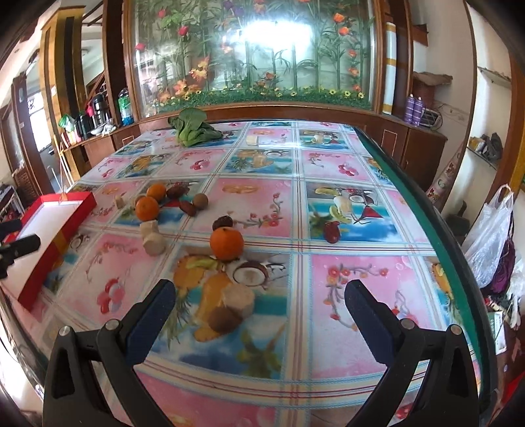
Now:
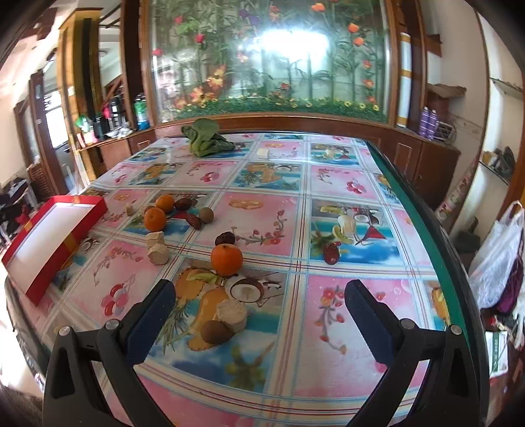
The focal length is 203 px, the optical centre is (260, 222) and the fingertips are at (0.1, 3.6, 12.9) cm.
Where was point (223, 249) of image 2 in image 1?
[223, 231]
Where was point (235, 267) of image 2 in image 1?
[236, 250]
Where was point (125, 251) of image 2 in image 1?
[117, 244]
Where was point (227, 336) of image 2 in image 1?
[235, 323]
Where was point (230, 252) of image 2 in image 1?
[230, 235]
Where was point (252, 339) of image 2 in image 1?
[262, 323]
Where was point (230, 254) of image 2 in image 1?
[230, 237]
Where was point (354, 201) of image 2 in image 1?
[347, 183]
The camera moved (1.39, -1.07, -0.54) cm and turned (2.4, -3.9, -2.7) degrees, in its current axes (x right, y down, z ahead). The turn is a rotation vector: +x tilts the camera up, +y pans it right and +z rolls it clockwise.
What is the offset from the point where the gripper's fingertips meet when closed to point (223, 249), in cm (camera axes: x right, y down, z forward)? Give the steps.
In image 1: (223, 231)
Lens distortion: small
Corrected for the turn = (223, 231) rotated by (-2.4, 3.9, 2.7) degrees = (236, 238)
Parallax in x = 236 - 223 = 13 px
Pixels from centre = 236 - 260 = -24 px
Depth = (focal length * move right - pixels from centre * move ahead) / parallax = (203 * 1.39 - (-24) * (-0.54)) / 13 = (282.17 - 12.96) / 13 = 269.21 / 13 = 20.7 cm
Right of the camera = (x - centre x) * depth / focal length = (223 - 260) * 20.7 / 203 = -3.8 cm
Down from the camera = (y - centre y) * depth / focal length = (249 - 222) * 20.7 / 203 = 2.8 cm
Offset = (right, down, depth) - fingertips = (-3.8, 2.8, 20.7) - (0.1, 3.6, 12.9) = (-3.9, -0.8, 7.8) cm
Between the fingers? no
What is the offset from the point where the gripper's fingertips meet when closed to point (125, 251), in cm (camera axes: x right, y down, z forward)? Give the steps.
In image 1: (117, 244)
Lens distortion: too large to triangulate
Depth ~ 23.8 cm
Right of the camera ~ -19.1 cm
Down from the camera ~ 4.1 cm
Offset = (right, down, depth) - fingertips = (-19.1, 4.1, 23.8) - (0.1, 3.6, 12.9) = (-19.2, 0.5, 10.9) cm
Between the fingers? no
